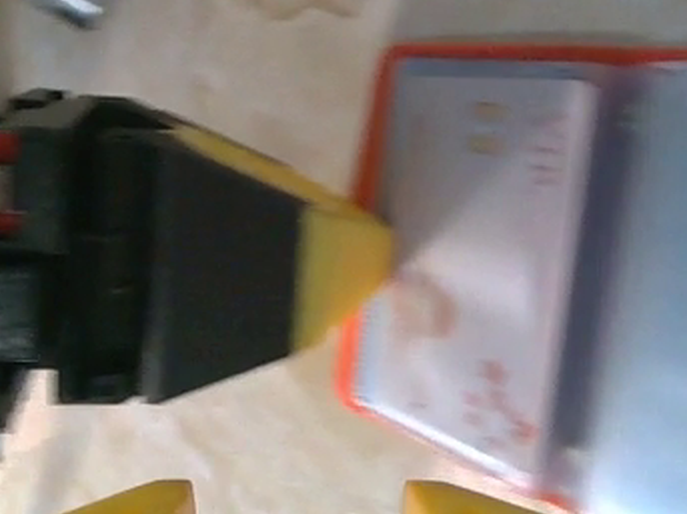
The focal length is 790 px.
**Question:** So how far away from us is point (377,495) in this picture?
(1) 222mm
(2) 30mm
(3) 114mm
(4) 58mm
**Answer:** 1

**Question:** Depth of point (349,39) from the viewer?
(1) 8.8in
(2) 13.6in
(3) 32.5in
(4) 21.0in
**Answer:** 1

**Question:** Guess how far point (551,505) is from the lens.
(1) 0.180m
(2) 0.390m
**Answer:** 1

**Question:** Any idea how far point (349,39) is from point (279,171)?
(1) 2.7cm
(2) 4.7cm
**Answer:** 2

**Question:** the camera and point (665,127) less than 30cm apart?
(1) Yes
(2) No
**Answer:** 1

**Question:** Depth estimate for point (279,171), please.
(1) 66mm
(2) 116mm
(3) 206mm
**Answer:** 3

